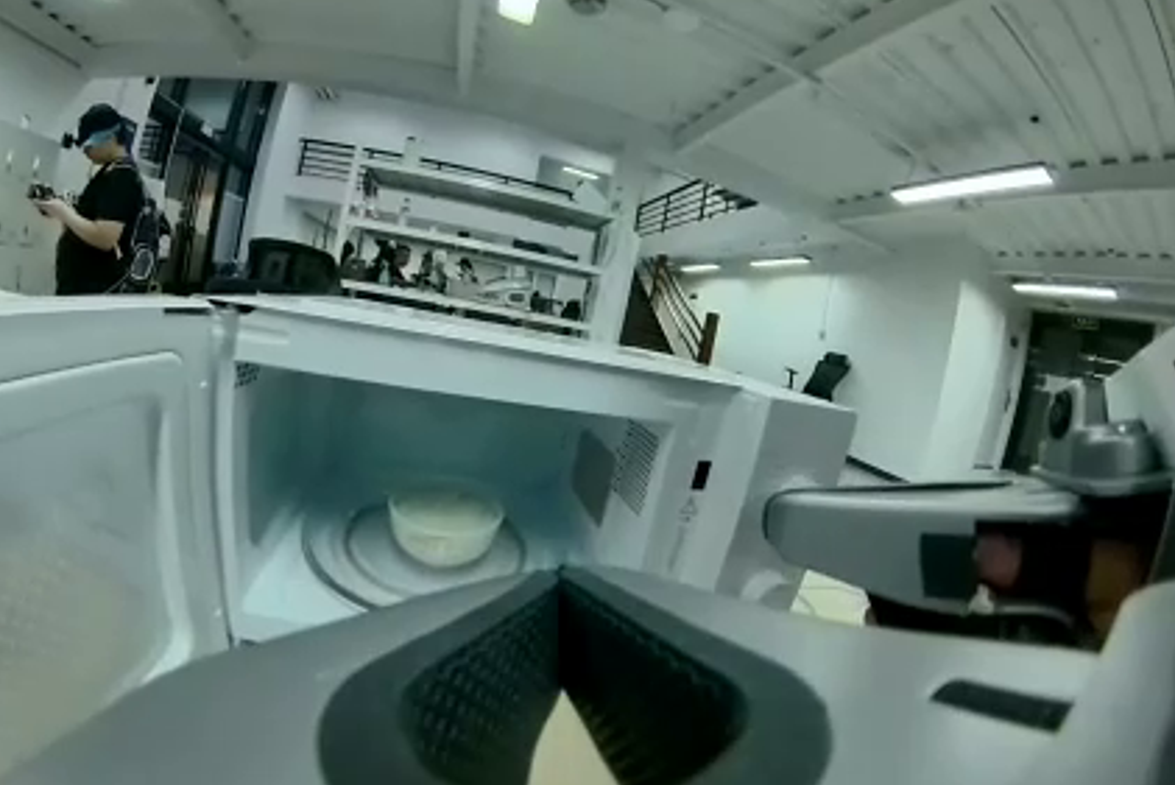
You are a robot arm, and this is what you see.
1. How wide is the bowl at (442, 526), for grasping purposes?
Looks like 8.8 cm.
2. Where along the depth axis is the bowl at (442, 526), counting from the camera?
Estimated at 32.9 cm.
